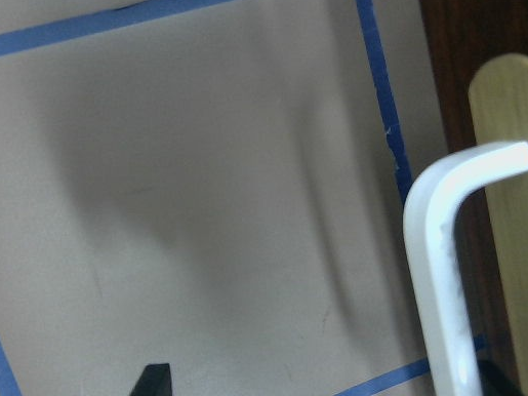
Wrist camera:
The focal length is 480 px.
Shift the hand to face the handle at x=438, y=291: how much over and up or down, in cm?
right: 3.8, then up: 3.0
